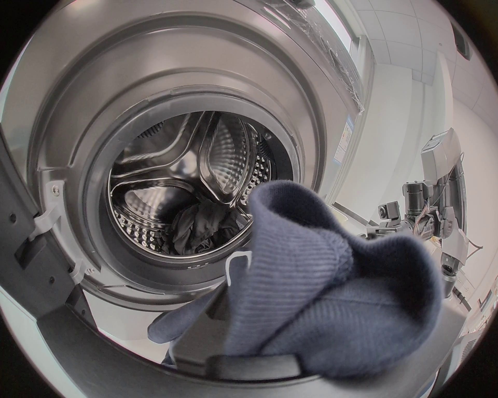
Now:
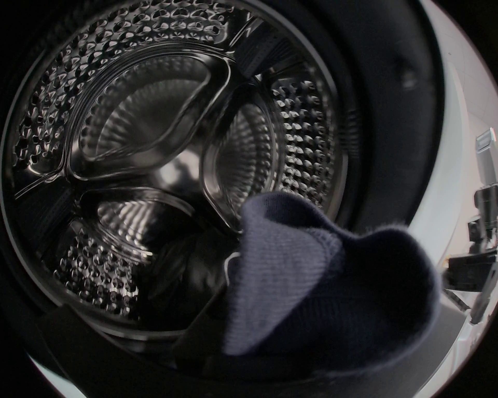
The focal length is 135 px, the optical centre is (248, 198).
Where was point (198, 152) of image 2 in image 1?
[195, 152]
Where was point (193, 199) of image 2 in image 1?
[193, 182]
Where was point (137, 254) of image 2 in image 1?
[154, 225]
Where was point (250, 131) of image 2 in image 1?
[228, 132]
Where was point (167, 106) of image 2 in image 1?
[172, 124]
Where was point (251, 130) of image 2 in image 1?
[230, 134]
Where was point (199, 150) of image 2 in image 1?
[196, 150]
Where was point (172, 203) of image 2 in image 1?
[179, 185]
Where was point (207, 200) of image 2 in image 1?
[202, 182]
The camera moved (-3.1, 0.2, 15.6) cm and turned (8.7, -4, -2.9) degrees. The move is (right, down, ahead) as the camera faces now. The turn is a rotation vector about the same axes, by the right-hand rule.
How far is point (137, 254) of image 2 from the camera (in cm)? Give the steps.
Same point in image 1: (154, 225)
Lens distortion: too large to triangulate
Depth by eye ≈ 25.6 cm
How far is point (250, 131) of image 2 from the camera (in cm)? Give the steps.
Same point in image 1: (228, 132)
Lens distortion: too large to triangulate
Depth by eye ≈ 30.0 cm
